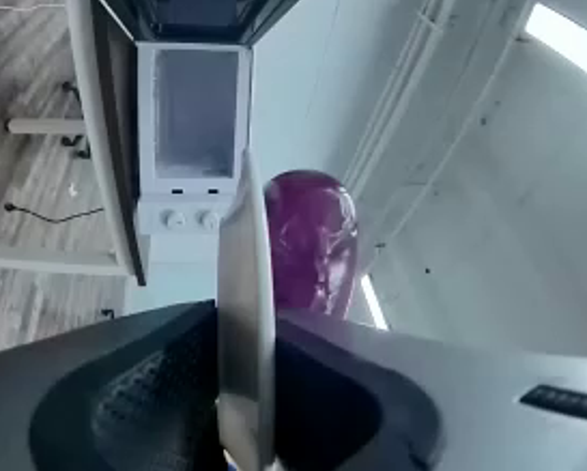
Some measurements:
Guess how far pixel (37, 304) is from the lens. I need it in m.
1.58
how far away is pixel (444, 145) from the camera in this shot
I need it in m.
3.04
Can you tell how far pixel (428, 218) is from the camera, in m?
3.80
How far does the camera sit from pixel (72, 297), in m?
2.15
What distance separates pixel (461, 229) from the camera, in m?
3.40
I'd like the distance from the camera to pixel (403, 69). I need it in m.
2.55
What's the as-the-crow-flies distance from pixel (428, 218) to pixel (444, 145), in m?
1.01
depth of pixel (409, 9)
I need it in m.
2.36
